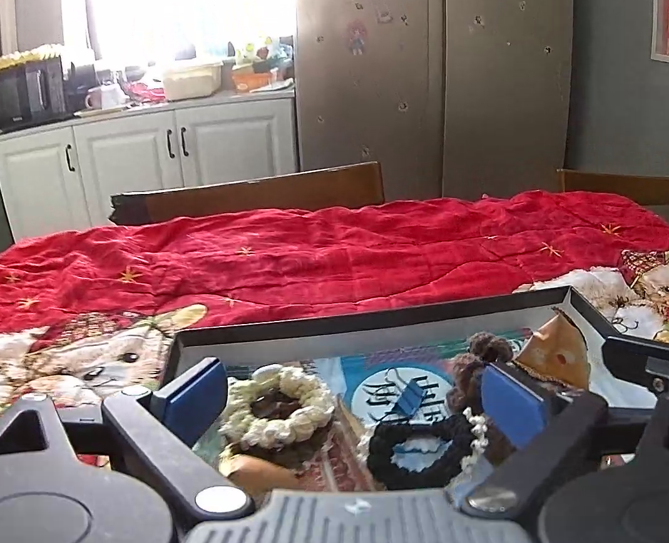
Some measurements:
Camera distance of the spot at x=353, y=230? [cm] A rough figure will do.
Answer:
55 centimetres
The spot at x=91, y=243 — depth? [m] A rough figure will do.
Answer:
0.53 metres
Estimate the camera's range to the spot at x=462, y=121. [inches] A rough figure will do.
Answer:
54 inches
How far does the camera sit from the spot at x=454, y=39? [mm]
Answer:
1254 millimetres
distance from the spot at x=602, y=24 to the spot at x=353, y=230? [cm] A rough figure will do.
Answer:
129 centimetres
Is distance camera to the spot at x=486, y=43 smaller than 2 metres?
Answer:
Yes
